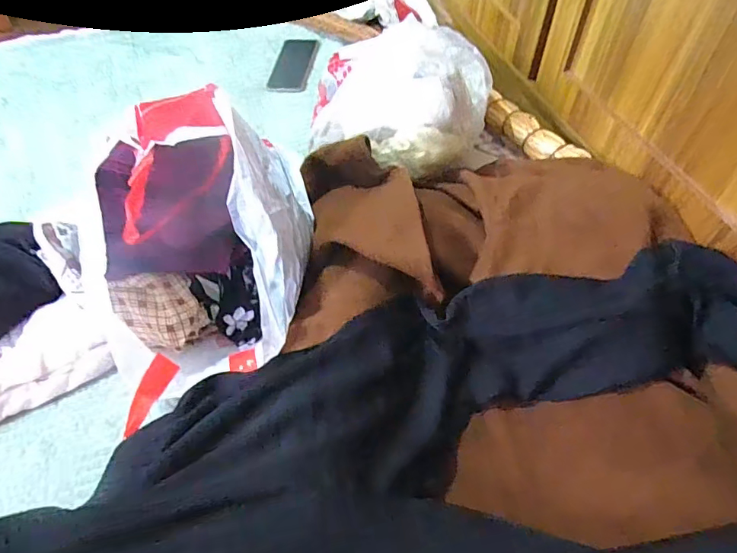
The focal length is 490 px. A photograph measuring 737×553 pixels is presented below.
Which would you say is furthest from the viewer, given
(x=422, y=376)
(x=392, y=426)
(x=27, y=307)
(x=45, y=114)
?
(x=45, y=114)

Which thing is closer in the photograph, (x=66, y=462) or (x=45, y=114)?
(x=66, y=462)

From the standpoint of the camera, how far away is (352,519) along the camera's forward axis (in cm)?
40.1

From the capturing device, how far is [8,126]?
0.897 metres

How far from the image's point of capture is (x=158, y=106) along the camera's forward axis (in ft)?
1.644

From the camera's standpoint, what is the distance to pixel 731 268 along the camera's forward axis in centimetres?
53.5

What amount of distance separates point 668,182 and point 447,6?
65.1cm

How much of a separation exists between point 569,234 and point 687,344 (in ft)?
0.564

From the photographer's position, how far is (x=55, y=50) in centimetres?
109.2

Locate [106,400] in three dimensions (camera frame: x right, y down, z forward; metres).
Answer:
(-0.308, 0.146, 0.574)

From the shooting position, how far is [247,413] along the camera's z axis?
470mm

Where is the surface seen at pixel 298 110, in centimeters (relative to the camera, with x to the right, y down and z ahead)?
(-12.9, -30.7, 91.2)

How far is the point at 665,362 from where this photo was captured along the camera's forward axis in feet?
1.760

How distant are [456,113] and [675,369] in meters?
0.391

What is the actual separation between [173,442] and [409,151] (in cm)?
42.5

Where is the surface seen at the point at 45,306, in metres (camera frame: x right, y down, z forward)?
(-0.388, 0.036, 0.583)

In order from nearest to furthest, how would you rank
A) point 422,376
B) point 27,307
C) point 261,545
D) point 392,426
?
point 261,545 < point 392,426 < point 422,376 < point 27,307

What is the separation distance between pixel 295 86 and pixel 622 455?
81.9 cm

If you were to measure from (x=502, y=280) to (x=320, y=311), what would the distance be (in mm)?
210

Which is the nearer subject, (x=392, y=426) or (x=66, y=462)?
(x=392, y=426)

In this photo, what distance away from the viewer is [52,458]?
52.8cm

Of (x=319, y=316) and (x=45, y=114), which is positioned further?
(x=45, y=114)

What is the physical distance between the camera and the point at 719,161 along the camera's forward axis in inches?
22.01
